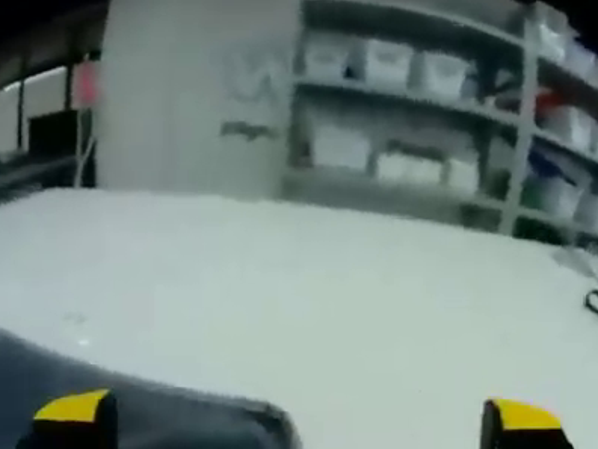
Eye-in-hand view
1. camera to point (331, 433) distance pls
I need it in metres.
~0.184 m
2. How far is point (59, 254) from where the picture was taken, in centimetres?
~40.1 cm
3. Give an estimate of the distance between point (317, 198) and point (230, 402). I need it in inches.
~89.0 in
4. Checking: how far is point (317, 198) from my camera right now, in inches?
~95.6 in
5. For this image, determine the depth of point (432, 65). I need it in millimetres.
~1589 mm
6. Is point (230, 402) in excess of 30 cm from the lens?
no
